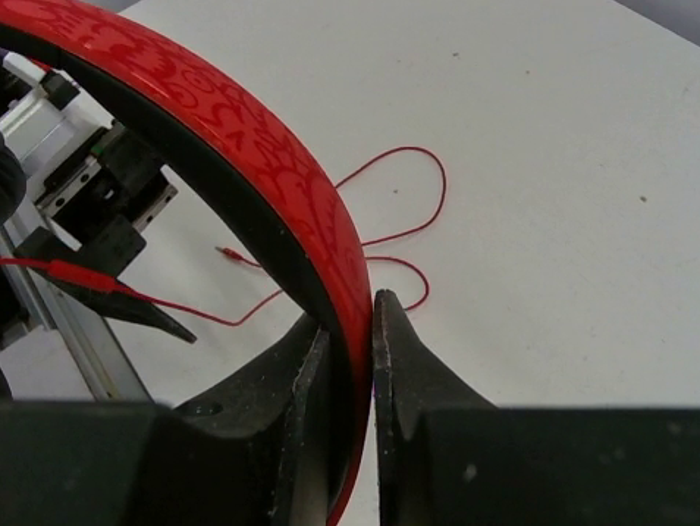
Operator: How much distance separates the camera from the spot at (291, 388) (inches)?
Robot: 3.5 inches
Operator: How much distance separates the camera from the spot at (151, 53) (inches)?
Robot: 4.1 inches
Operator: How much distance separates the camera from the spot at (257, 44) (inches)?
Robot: 29.7 inches
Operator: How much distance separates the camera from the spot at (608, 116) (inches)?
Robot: 23.8 inches
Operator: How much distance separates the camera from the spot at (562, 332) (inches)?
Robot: 19.7 inches
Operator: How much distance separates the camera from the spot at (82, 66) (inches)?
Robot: 3.9 inches
